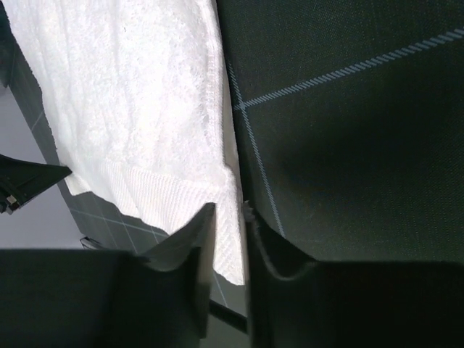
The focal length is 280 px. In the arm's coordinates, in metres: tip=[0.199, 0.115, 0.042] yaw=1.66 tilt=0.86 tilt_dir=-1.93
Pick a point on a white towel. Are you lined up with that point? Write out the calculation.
White towel: at (129, 74)
Going straight down, the gripper lands at: (266, 185)
Error right in the picture: about -0.126 m
Error up in the picture: about 0.046 m
Picture right, in the arm's axes = (cos(yaw), sin(yaw)) = (cos(1.66), sin(1.66)) = (-0.089, 0.996)
Picture up, in the arm's axes = (-sin(yaw), cos(yaw)) = (-0.996, -0.089)
Move = error right * picture right + error up * picture up = -0.126 * (-0.089, 0.996) + 0.046 * (-0.996, -0.089) = (-0.035, -0.130) m
Target = tip + move = (0.199, 0.115) + (-0.035, -0.130) = (0.164, -0.015) m
Distance to move = sqrt((-0.035)^2 + (-0.130)^2) = 0.135 m
Lined up (within 0.02 m)? 0.135 >= 0.02, so no
